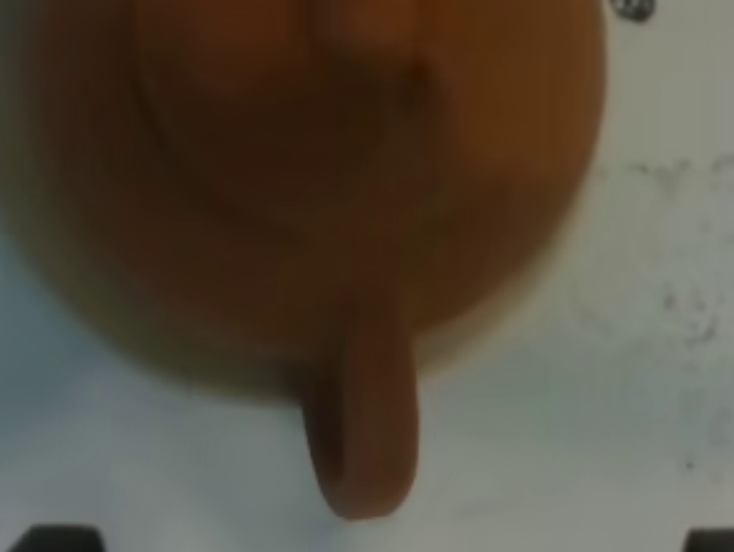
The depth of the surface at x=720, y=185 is eleven inches.
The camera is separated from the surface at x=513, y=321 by eleven inches.
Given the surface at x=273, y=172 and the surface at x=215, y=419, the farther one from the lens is the surface at x=215, y=419.
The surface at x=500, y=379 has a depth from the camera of eleven inches.
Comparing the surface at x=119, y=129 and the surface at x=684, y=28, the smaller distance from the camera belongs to the surface at x=119, y=129.
